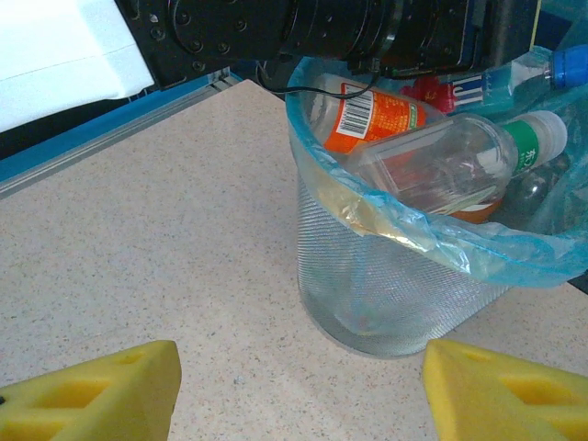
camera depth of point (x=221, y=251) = 513 millimetres
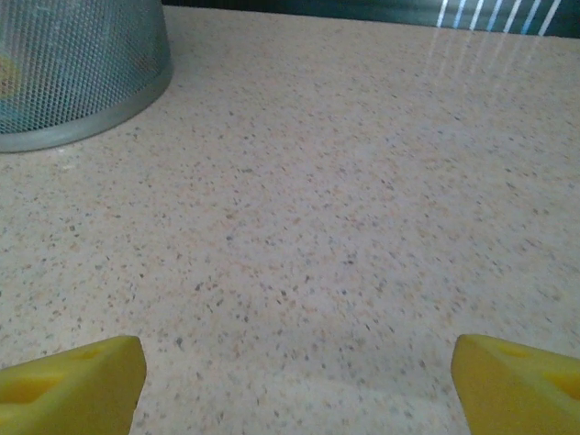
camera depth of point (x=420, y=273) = 203 millimetres
